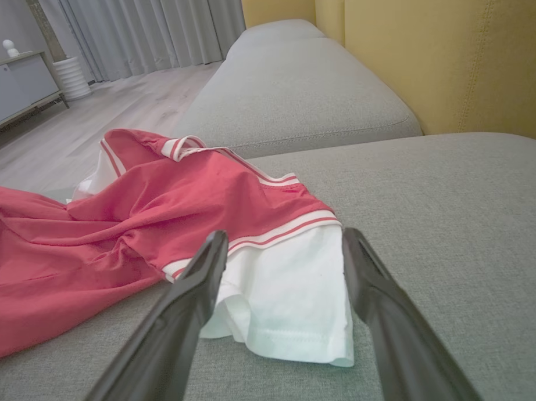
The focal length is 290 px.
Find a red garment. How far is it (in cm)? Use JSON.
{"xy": [56, 257], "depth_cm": 23.7}
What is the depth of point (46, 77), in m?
2.372
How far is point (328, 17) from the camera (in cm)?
165.2
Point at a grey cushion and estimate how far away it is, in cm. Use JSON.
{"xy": [292, 98], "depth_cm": 64.3}
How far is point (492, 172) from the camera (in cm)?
31.4
